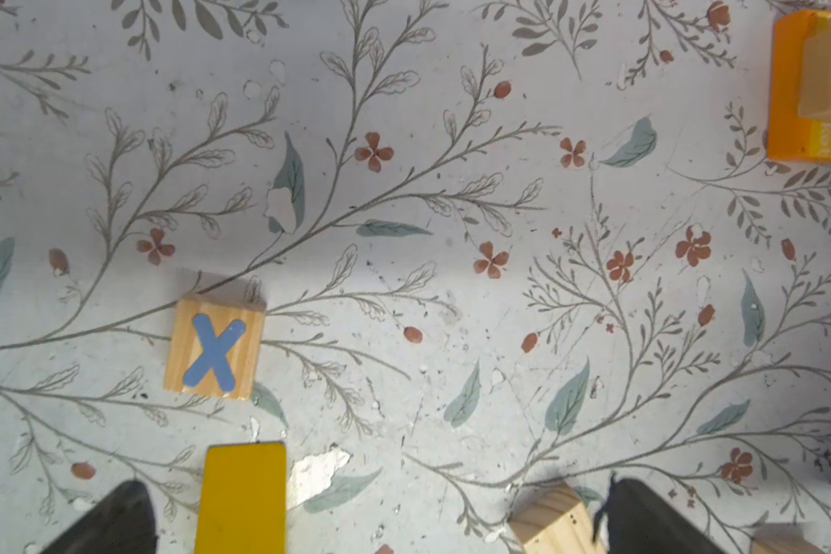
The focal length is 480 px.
The plain wooden cube located at x=552, y=531 doesn't move. Which way, right or left, does the yellow block located at x=243, y=537 need to travel in the image to reach it? Answer: right
In this photo, with respect to the natural wood cube located at x=214, y=347, does the plain wooden cube located at x=552, y=531 appear left or right? Answer: right
Relative to the photo, should the natural wood cube located at x=214, y=347 be pushed down or up so it arrives at the plain wooden cube located at x=552, y=531? Answer: down
Robot gripper fingers open to 1 cm: is the natural wood cube located at x=214, y=347 narrow enough to fit between them? Answer yes or no. Answer: no
Determine whether the natural wood cube located at x=214, y=347 is down or up from the yellow block located at x=243, y=537 in the image. Answer: up
